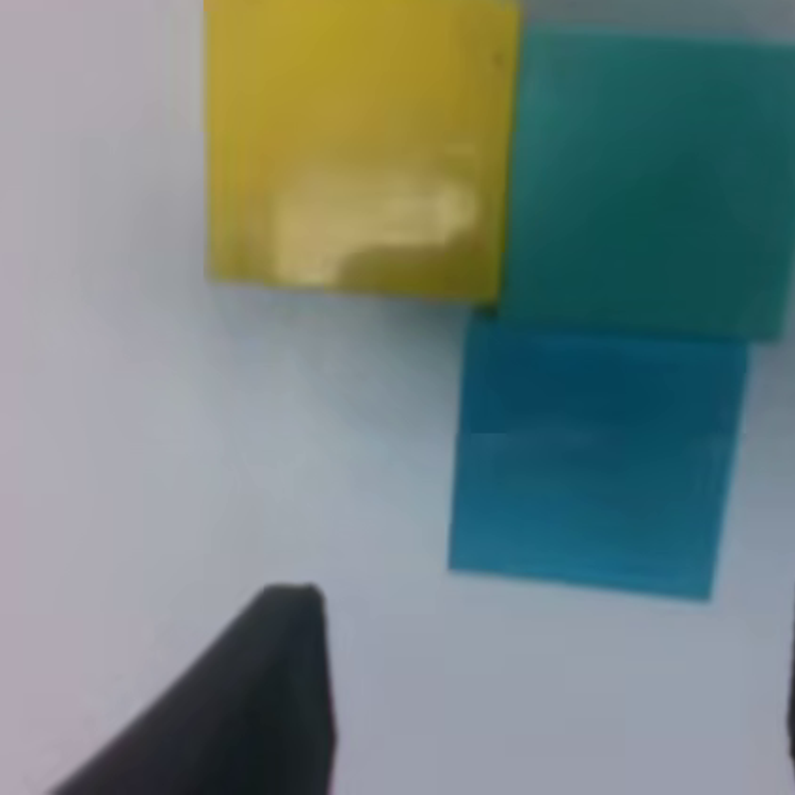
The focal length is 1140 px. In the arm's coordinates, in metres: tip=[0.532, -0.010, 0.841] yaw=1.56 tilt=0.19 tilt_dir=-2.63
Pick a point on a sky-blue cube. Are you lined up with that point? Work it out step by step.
Sky-blue cube: at (596, 458)
Going straight down, the gripper lands at: (545, 489)
Error right in the image ≈ 0.007 m
Error up in the image ≈ 0.005 m
Image right, in the arm's axes = (cos(yaw), sin(yaw)) = (cos(1.56), sin(1.56)) = (0.011, 1.000)
Image up, in the arm's axes = (-sin(yaw), cos(yaw)) = (-1.000, 0.011)
Move = error right · image right + error up · image up = 0.007 · (0.011, 1.000) + 0.005 · (-1.000, 0.011) = (-0.005, 0.007) m
Goal = tip + move = (0.532, -0.010) + (-0.005, 0.007) = (0.527, -0.003) m
Distance to move = √((-0.005)² + 0.007²) = 0.009 m
Lined up (within 0.02 m)? 0.009 < 0.02, so yes
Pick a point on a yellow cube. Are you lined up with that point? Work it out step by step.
Yellow cube: at (360, 136)
Going straight down, the gripper lands at: (545, 489)
Error right in the image ≈ -0.025 m
Error up in the image ≈ 0.049 m
Image right, in the arm's axes = (cos(yaw), sin(yaw)) = (cos(1.56), sin(1.56)) = (0.011, 1.000)
Image up, in the arm's axes = (-sin(yaw), cos(yaw)) = (-1.000, 0.011)
Move = error right · image right + error up · image up = -0.025 · (0.011, 1.000) + 0.049 · (-1.000, 0.011) = (-0.049, -0.024) m
Goal = tip + move = (0.532, -0.010) + (-0.049, -0.024) = (0.483, -0.034) m
Distance to move = √((-0.049)² + (-0.024)²) = 0.055 m
Lined up (within 0.02 m)? 0.055 ≥ 0.02, so no
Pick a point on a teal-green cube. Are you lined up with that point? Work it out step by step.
Teal-green cube: at (662, 183)
Going straight down, the gripper lands at: (545, 489)
Error right in the image ≈ 0.015 m
Error up in the image ≈ 0.043 m
Image right, in the arm's axes = (cos(yaw), sin(yaw)) = (cos(1.56), sin(1.56)) = (0.011, 1.000)
Image up, in the arm's axes = (-sin(yaw), cos(yaw)) = (-1.000, 0.011)
Move = error right · image right + error up · image up = 0.015 · (0.011, 1.000) + 0.043 · (-1.000, 0.011) = (-0.043, 0.015) m
Goal = tip + move = (0.532, -0.010) + (-0.043, 0.015) = (0.489, 0.005) m
Distance to move = √((-0.043)² + 0.015²) = 0.046 m
Lined up (within 0.02 m)? 0.046 ≥ 0.02, so no
